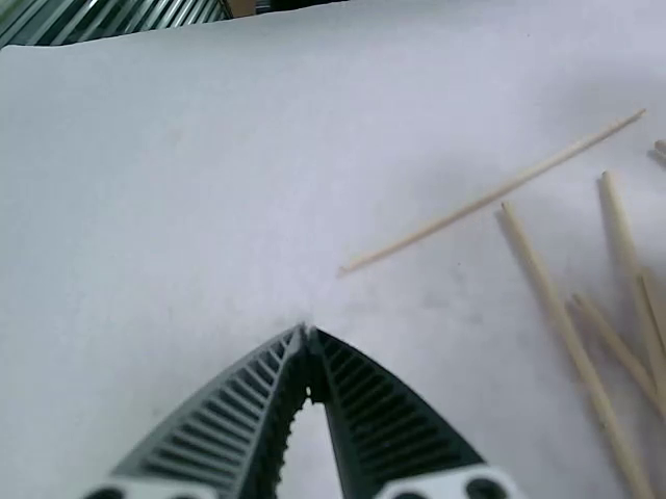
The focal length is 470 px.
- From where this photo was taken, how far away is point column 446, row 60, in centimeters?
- 31.7 centimeters.
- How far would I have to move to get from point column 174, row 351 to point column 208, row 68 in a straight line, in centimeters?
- 24.5 centimeters.
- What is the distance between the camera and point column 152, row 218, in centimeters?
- 28.8 centimeters.
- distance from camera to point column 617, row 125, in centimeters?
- 25.3 centimeters.
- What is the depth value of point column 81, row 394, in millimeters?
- 228 millimeters.
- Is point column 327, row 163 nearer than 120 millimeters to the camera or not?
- No.
